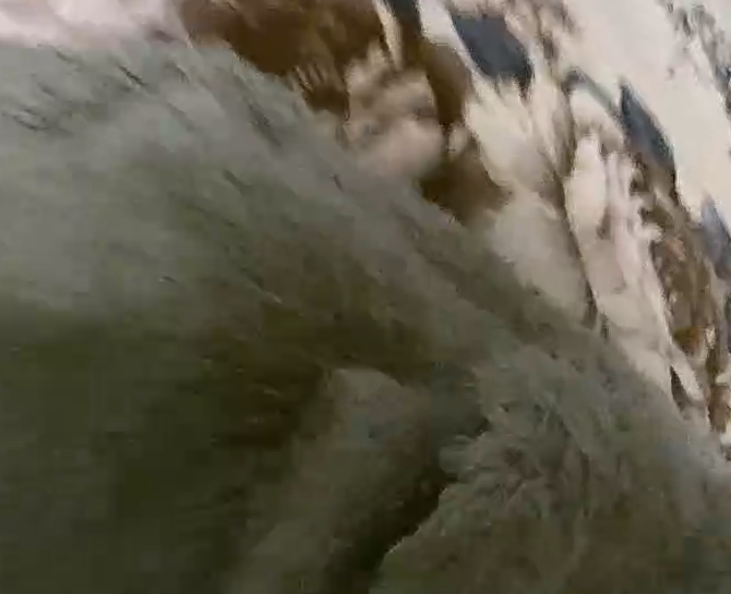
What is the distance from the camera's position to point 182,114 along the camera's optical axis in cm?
18.7

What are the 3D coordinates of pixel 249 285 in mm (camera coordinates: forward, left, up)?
(176, 30, 3)

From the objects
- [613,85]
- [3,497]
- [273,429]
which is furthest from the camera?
[613,85]

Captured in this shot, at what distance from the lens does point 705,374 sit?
0.947ft

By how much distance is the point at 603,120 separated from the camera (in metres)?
0.314

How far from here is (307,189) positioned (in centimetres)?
19.3

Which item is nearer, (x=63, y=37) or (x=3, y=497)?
(x=3, y=497)

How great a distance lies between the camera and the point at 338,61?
0.234m

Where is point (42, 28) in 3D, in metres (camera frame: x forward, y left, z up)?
(0.182, 0.094, 0.089)

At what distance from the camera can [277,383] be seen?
0.558ft

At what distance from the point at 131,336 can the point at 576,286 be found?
0.170 meters

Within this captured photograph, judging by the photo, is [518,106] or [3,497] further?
[518,106]

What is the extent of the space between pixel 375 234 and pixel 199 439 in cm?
8.0

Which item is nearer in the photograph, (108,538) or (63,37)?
(108,538)

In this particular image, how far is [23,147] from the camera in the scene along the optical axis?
0.540ft

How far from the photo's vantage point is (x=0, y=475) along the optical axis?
0.133 meters

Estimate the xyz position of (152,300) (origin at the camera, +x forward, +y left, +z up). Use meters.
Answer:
(0.165, 0.054, 0.000)

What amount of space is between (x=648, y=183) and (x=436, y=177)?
0.471ft

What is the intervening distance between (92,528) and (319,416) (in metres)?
0.062

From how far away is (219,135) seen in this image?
0.617ft

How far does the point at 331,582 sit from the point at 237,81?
148 mm

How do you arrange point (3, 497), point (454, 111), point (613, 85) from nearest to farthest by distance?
point (3, 497) < point (454, 111) < point (613, 85)

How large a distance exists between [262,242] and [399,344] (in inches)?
1.83
